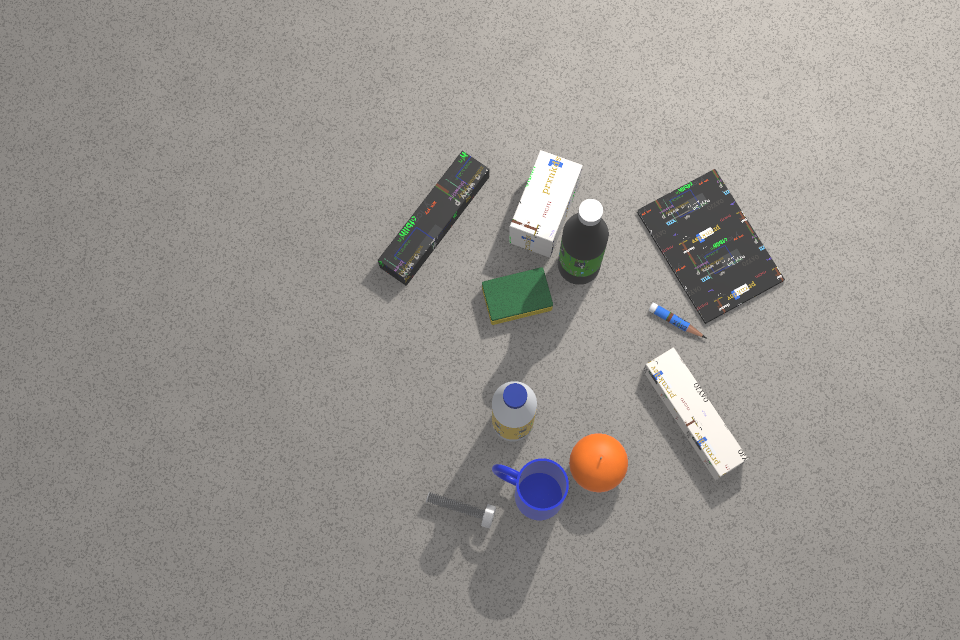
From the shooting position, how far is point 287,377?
1882 millimetres

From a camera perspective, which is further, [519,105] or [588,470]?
[519,105]

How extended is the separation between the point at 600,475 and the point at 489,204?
0.425m

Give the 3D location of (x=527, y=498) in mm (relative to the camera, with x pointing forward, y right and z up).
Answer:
(1834, 64, -239)

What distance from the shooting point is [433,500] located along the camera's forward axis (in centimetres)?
181.7

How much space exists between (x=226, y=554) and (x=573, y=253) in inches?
23.98

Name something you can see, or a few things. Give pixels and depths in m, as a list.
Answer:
- marker (674, 319): 1.885 m
- bolt (464, 508): 1.815 m

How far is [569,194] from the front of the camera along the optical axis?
6.124 feet

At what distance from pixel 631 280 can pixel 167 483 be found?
69.3 centimetres

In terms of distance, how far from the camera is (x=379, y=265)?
1908 mm

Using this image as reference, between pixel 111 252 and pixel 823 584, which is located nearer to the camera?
pixel 823 584

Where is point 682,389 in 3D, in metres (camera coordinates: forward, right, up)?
(1.833, 0.271, -0.093)

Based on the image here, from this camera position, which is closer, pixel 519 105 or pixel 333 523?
pixel 333 523

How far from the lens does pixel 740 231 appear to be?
6.300ft

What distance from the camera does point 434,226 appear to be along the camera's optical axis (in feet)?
6.219

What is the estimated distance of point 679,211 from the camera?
1.928 m

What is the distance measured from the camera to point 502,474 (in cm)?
180.7

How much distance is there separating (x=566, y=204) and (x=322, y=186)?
35.5 cm
